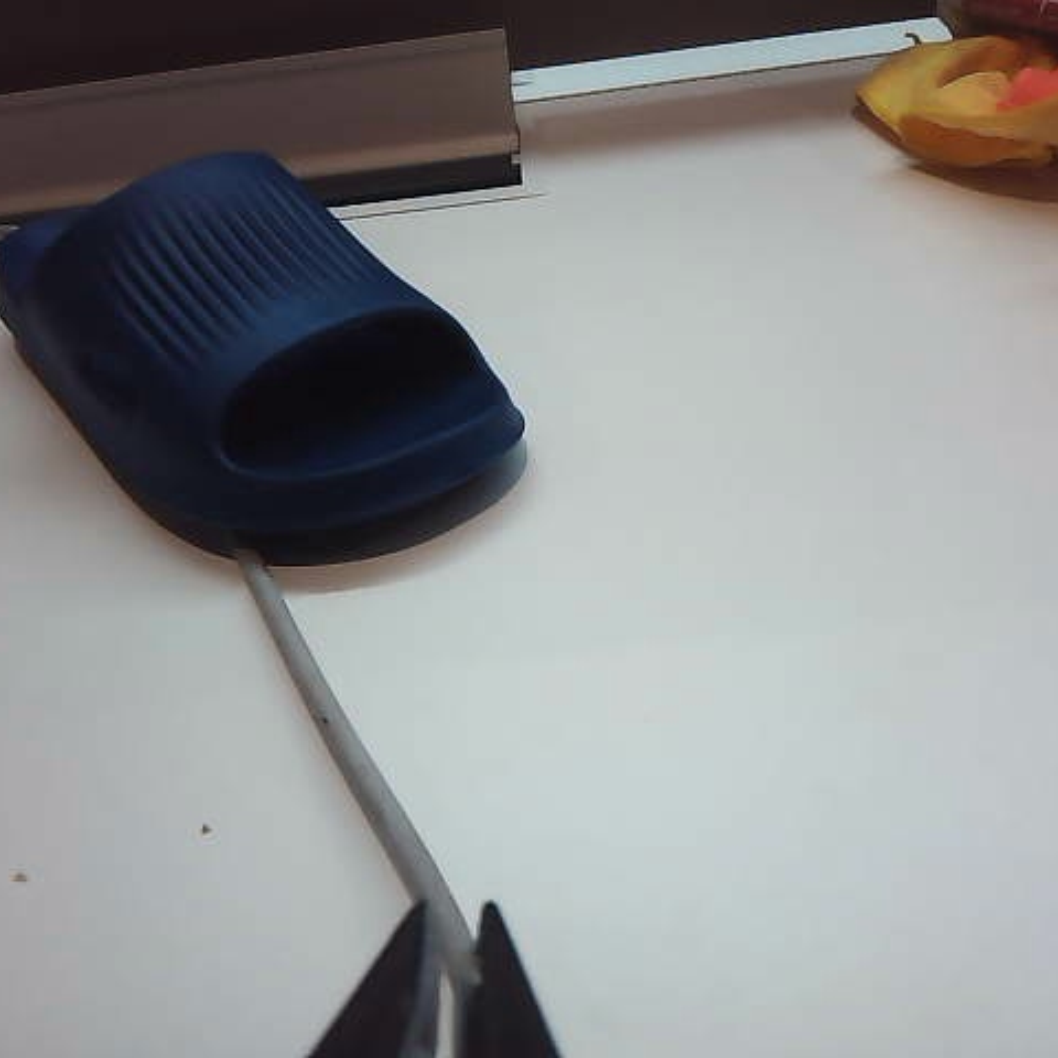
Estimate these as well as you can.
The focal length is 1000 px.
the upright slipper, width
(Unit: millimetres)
154 millimetres.
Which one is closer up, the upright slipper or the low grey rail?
The upright slipper.
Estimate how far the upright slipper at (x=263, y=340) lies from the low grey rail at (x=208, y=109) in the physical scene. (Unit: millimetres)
350 millimetres.
